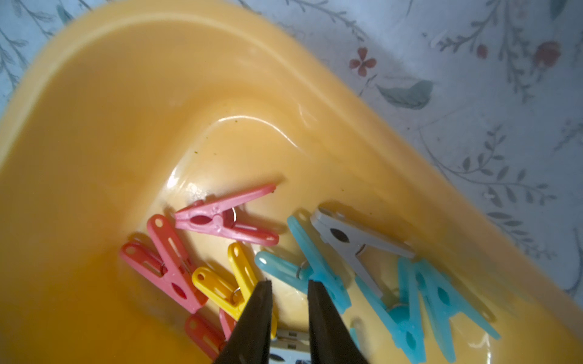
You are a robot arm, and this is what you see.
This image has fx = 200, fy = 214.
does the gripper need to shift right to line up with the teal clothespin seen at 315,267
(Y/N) Y
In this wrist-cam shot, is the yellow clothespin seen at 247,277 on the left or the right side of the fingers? left
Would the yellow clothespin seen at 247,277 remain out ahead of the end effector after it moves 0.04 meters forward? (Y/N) N
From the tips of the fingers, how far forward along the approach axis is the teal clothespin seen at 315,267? 16 millimeters
